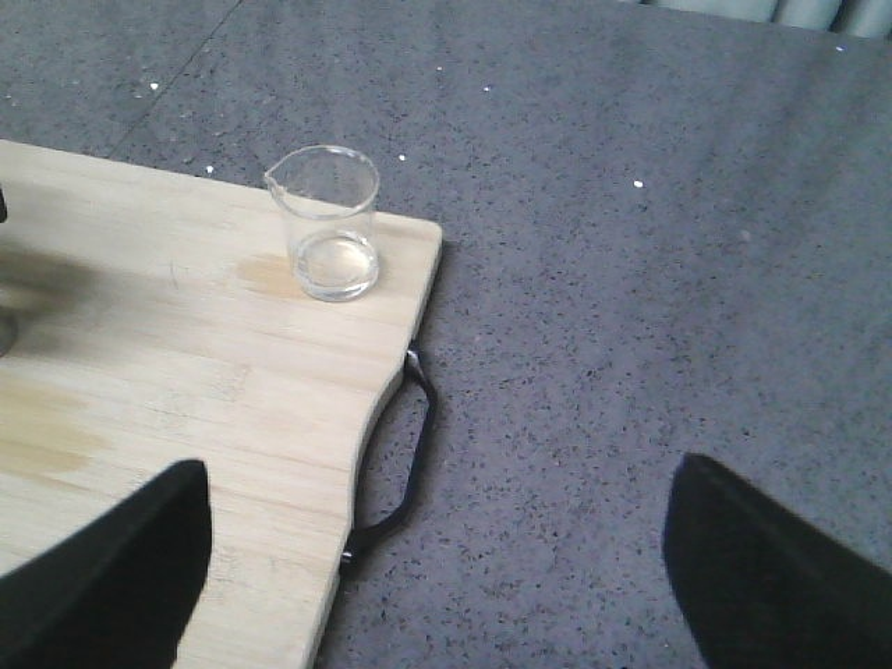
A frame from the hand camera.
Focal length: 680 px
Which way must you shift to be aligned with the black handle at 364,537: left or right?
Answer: Left, I think.
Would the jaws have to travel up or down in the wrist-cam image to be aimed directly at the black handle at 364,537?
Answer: Should be down.
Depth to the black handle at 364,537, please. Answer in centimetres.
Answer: 26.8 cm, roughly.
